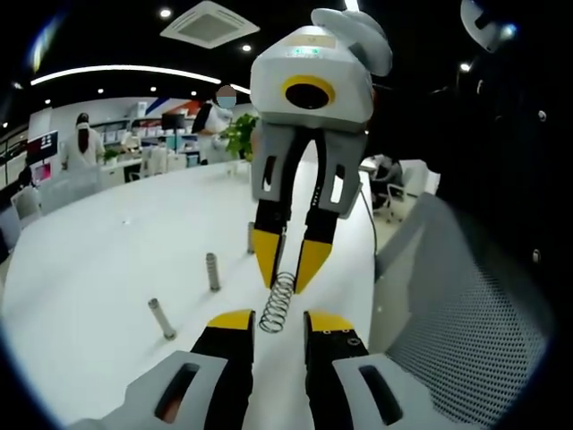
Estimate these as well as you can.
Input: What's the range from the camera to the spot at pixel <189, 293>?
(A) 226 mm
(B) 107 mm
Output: (A)
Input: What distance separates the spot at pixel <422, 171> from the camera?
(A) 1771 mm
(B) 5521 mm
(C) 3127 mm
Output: (C)
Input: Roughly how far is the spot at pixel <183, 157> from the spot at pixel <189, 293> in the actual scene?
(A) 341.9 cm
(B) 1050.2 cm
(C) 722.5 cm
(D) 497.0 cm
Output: (A)
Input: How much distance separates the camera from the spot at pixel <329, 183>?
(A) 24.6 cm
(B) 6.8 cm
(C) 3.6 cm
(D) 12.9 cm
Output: (D)
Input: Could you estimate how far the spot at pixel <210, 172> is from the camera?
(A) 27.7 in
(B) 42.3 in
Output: (B)
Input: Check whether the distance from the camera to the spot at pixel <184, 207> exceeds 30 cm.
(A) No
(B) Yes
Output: (B)
